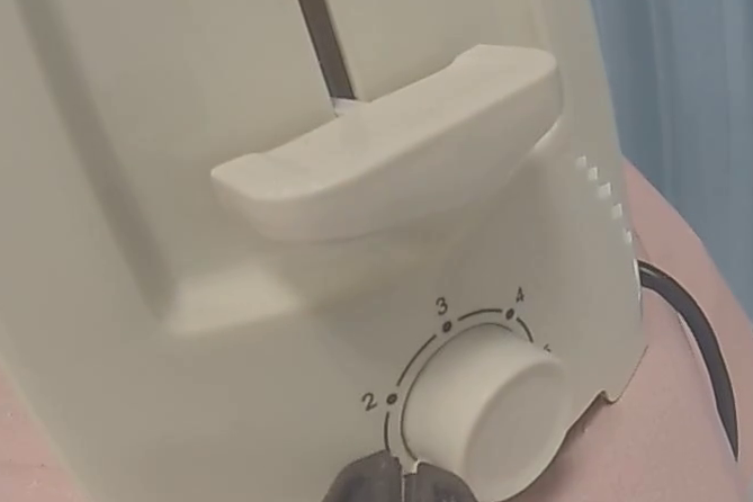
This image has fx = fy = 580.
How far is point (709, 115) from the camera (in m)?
0.865
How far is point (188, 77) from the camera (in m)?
0.064
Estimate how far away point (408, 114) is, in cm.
7.3
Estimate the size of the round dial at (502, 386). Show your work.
Physical span ~ 2.5 cm
Opposite edges: (450, 471), (531, 341)
Apparent span = sqrt((531 - 450)**2 + (471 - 341)**2) = 153 px
